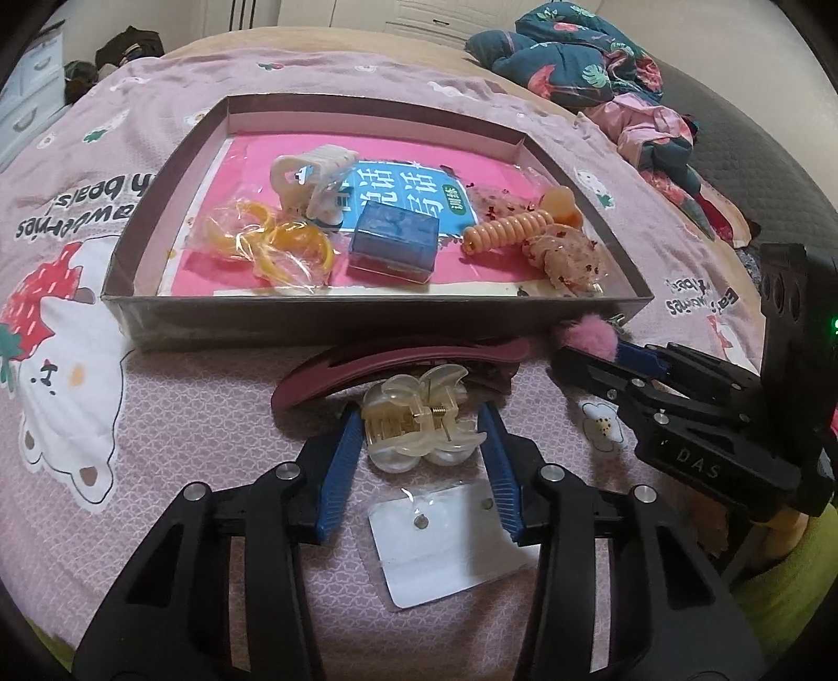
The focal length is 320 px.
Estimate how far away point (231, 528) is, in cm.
6.0
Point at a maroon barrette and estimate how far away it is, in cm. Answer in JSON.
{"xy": [398, 362], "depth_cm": 10.9}
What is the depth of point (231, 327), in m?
0.108
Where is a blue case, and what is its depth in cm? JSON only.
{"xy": [396, 244], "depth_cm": 15.3}
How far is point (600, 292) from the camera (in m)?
0.221
